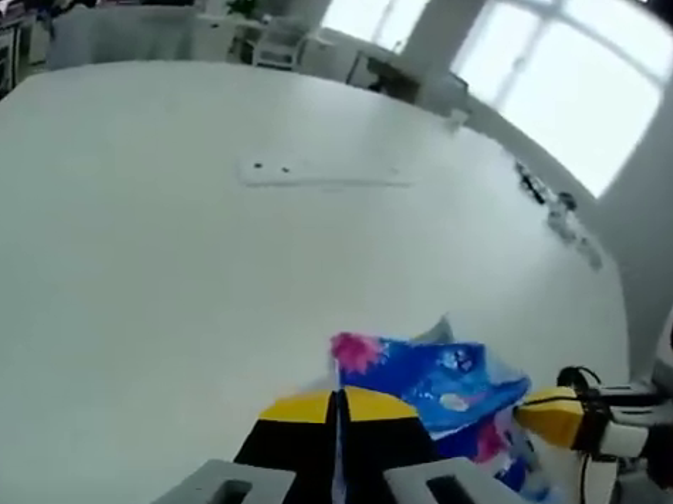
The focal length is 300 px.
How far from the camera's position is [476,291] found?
1.064 feet

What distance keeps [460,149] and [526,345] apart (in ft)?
2.429

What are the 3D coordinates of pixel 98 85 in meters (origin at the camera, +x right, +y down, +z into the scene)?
(-0.439, -0.317, 0.364)

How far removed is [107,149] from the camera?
0.834 ft

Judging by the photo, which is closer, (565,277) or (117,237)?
(117,237)

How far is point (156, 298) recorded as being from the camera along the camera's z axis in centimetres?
17.4

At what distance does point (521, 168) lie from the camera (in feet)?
4.126

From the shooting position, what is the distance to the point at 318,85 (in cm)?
77.5

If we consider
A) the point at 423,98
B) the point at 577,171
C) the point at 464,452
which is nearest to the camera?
the point at 464,452

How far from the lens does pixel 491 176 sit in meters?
0.805

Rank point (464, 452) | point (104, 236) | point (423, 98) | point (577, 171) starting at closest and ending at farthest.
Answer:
point (464, 452) → point (104, 236) → point (423, 98) → point (577, 171)

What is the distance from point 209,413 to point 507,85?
9.184 ft

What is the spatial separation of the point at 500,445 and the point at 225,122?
1.574 ft

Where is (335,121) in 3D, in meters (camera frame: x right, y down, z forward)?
(0.000, -0.260, 0.561)

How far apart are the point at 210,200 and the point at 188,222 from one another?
3.7cm

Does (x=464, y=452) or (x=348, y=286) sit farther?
(x=348, y=286)

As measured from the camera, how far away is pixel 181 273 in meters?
0.195

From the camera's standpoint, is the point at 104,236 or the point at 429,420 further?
the point at 104,236

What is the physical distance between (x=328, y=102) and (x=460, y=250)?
0.485 metres

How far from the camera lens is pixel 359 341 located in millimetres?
166

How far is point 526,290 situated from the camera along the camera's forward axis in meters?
0.384

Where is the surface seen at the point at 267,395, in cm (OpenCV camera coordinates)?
(-4.0, 8.5, 16.1)

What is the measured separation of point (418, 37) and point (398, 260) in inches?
124.18
